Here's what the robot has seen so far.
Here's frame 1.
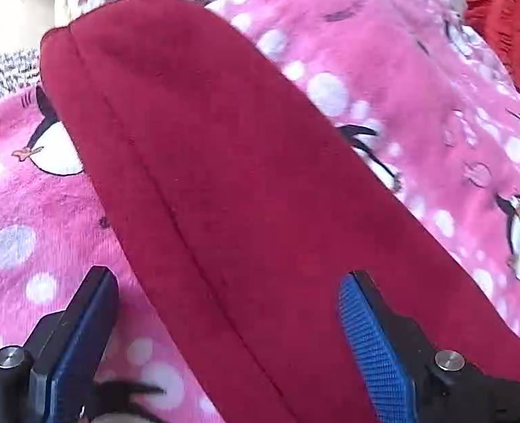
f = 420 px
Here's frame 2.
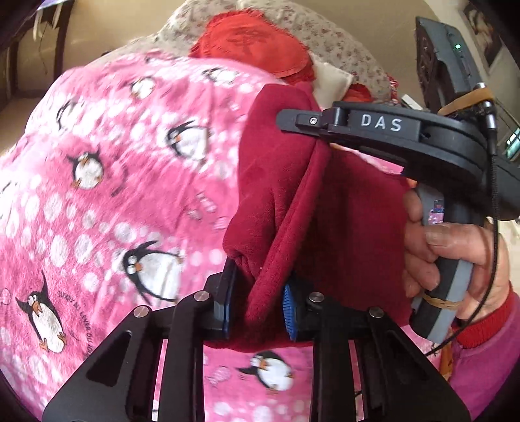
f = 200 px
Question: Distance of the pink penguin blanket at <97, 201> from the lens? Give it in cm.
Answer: About 13 centimeters.

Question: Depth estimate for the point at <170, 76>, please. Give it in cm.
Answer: About 22 centimeters.

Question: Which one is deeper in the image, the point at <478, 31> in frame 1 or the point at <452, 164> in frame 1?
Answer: The point at <478, 31> in frame 1.

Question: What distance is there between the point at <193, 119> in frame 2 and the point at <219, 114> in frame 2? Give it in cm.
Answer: About 3 centimeters.

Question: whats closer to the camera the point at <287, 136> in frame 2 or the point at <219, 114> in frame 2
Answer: The point at <287, 136> in frame 2.

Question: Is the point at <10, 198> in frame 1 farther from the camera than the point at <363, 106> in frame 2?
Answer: Yes.

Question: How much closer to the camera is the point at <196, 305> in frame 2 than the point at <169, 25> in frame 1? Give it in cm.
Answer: 8 centimeters.

